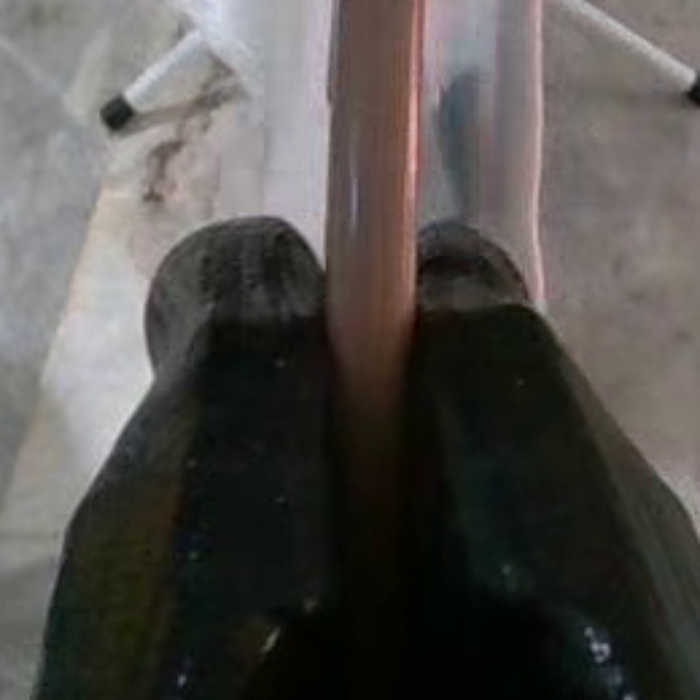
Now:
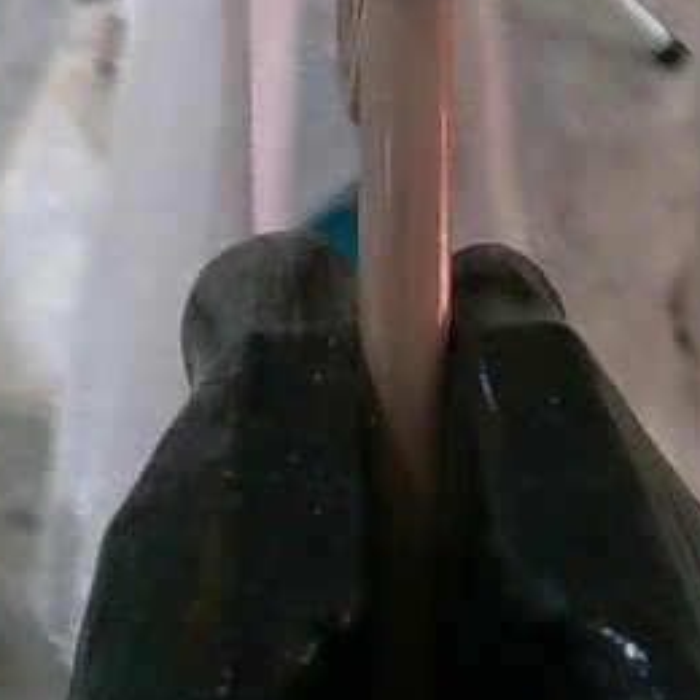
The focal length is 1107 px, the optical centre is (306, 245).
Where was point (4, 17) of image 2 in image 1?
[46, 163]
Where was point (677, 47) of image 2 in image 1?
out of view
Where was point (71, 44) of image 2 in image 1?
[114, 178]
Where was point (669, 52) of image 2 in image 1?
[698, 91]
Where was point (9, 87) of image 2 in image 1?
[61, 229]
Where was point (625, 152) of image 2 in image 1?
[672, 196]
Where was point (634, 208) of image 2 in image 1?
[690, 251]
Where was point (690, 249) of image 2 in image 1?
out of view
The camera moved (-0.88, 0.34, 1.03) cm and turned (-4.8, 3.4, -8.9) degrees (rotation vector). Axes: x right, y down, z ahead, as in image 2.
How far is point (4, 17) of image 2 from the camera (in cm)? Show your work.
Match in image 1: (46, 163)
Lens distortion: small
Corrected for the turn = (46, 163) rotated by (4.8, -3.4, 8.9) degrees = (-4, 22)
Parallax in x = -4 - 4 = -8 px, too small to triangulate
Depth by eye ~ 107.1 cm
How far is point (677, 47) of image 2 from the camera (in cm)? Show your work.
Match in image 1: out of view, so can't triangulate
Depth by eye ~ 110.9 cm
